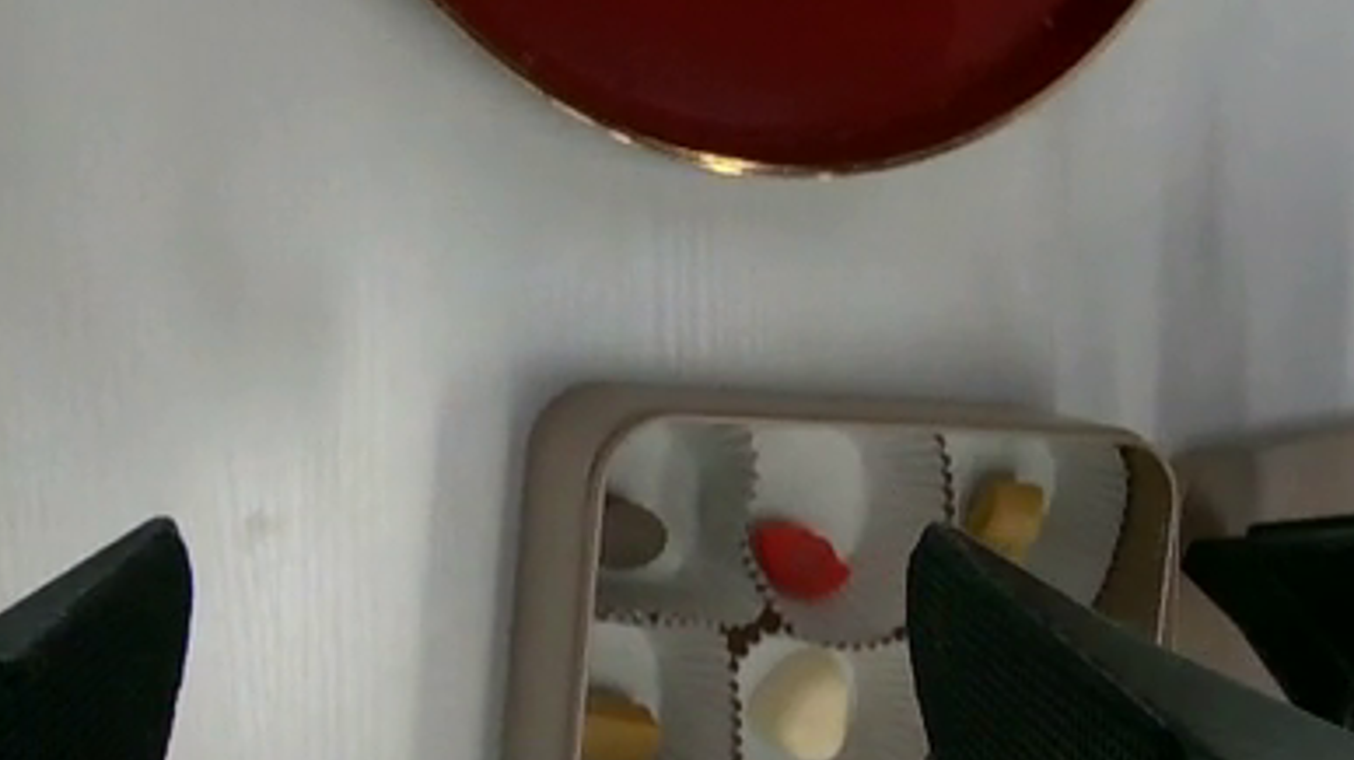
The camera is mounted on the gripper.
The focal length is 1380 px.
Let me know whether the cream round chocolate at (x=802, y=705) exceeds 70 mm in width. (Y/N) N
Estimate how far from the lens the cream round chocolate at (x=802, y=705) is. 416 mm, roughly.
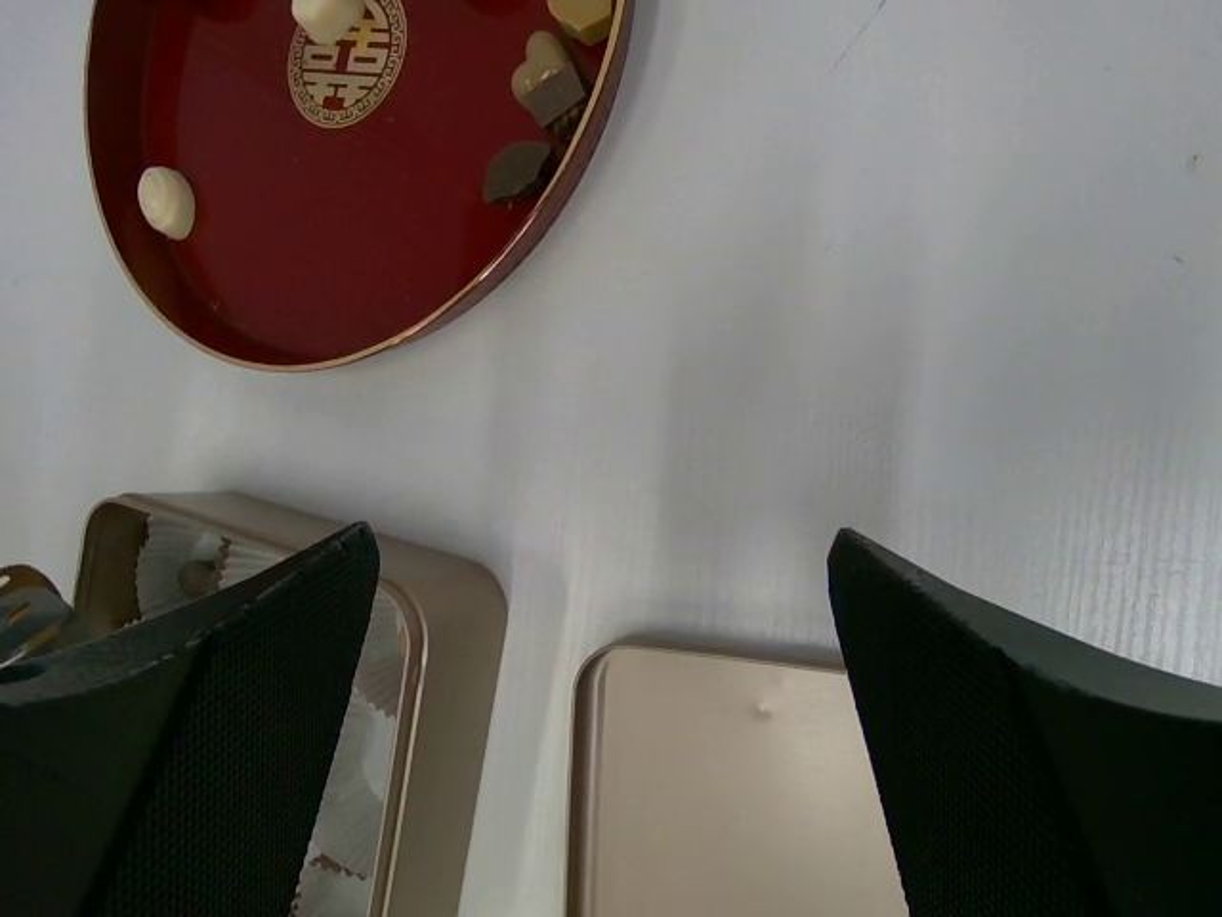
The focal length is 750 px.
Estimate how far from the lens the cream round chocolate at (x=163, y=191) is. 372 mm, roughly.
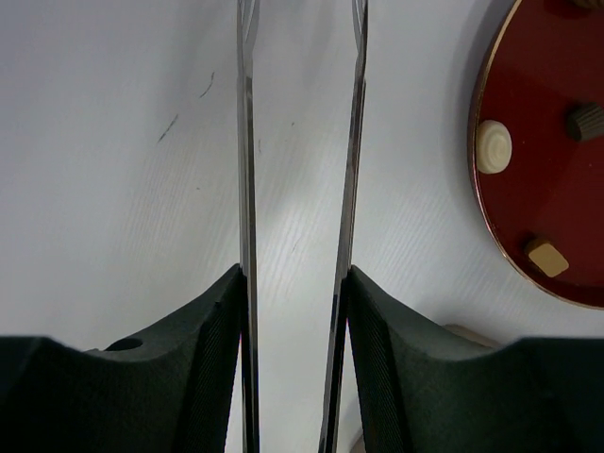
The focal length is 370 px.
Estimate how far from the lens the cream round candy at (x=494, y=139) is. 261 mm, roughly.
